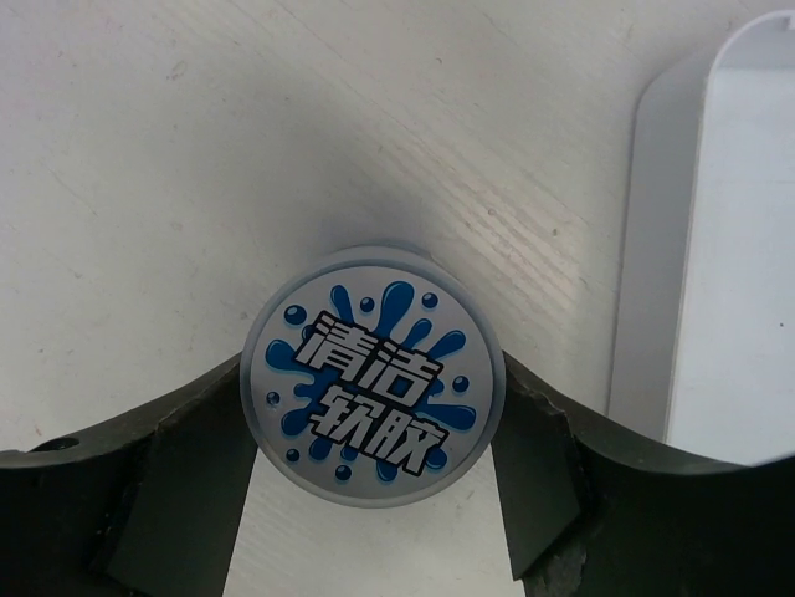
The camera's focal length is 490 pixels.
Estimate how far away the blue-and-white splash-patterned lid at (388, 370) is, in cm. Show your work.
Actual size ≈ 6.2 cm
Edges: (265, 453), (478, 310)
Apparent size = √((478 − 265)² + (453 − 310)²) = 257 px
Distance = focal length × actual size / apparent size = 490 × 6.2 / 257 = 11.8 cm
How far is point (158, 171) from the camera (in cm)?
17.5
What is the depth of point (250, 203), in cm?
17.6
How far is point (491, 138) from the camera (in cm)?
17.1
